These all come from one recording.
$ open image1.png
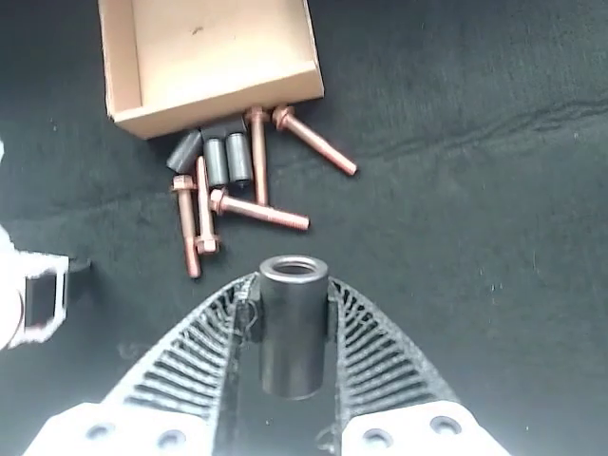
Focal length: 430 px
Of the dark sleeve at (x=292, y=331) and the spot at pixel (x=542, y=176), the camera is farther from the spot at pixel (x=542, y=176).
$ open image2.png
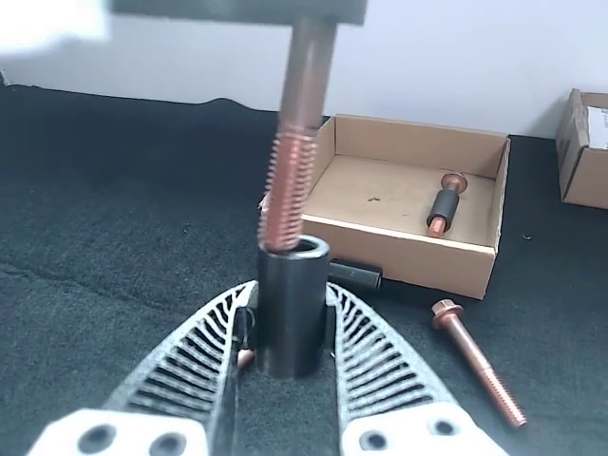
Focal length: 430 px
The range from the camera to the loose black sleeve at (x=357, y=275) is 29.0 cm.
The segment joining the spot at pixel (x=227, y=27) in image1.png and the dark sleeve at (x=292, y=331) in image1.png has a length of 32.3 cm.
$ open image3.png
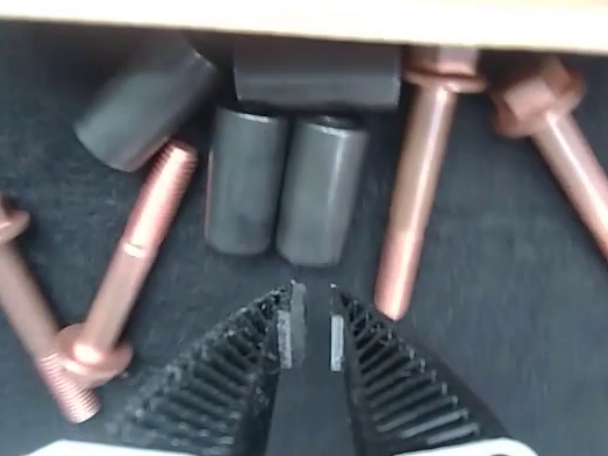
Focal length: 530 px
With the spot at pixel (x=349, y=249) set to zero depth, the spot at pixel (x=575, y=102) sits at -2.9 cm.
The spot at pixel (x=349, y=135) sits 12.7 cm from the camera.
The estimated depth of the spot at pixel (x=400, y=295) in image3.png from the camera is 14.7 cm.
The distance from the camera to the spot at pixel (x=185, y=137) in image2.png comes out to 55.4 cm.
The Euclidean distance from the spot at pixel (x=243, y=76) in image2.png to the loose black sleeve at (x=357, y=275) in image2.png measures 34.1 cm.
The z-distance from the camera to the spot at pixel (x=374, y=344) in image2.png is 10.3 cm.
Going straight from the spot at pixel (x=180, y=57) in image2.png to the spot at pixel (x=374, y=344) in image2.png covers 53.2 cm.
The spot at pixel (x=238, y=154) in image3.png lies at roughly 13.2 cm from the camera.
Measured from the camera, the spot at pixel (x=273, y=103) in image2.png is 53.8 cm away.
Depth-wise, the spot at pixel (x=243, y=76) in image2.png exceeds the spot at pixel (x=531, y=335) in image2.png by 26.9 cm.
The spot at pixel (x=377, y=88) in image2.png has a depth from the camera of 47.7 cm.
